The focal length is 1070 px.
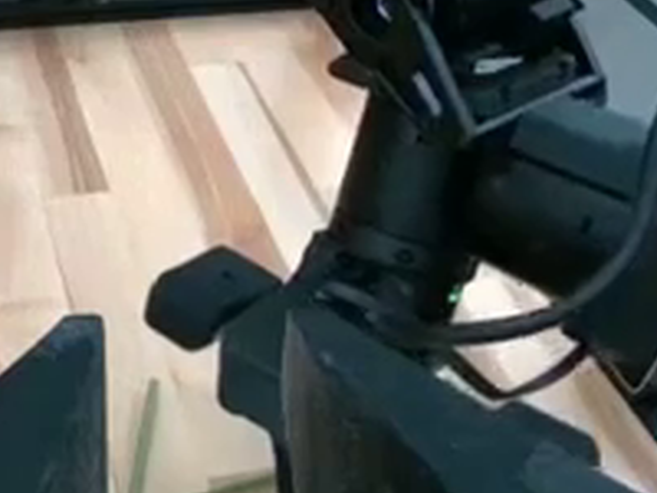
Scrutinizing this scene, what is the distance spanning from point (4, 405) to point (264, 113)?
0.703 meters

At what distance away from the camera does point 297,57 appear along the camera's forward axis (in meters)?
0.845

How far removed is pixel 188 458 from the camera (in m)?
0.528

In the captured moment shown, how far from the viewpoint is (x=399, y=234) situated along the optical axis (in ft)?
1.363

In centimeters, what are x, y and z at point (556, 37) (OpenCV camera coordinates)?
(8.1, -7.7, 40.9)

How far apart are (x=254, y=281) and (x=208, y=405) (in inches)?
4.13

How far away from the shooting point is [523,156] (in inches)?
15.19

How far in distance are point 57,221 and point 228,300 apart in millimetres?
223

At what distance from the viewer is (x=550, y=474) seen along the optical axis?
0.076 m

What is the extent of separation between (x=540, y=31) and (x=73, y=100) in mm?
436

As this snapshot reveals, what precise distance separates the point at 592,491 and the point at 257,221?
609mm

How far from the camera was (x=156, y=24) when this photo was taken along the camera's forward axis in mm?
856

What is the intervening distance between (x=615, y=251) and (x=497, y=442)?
0.959ft

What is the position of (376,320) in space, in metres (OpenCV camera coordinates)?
(0.015, 0.027, 0.412)

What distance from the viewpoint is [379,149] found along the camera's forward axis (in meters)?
0.418

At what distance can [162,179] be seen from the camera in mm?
696

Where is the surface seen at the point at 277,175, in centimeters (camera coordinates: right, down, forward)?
(-3.6, -4.8, 72.0)

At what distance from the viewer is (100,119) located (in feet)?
2.423
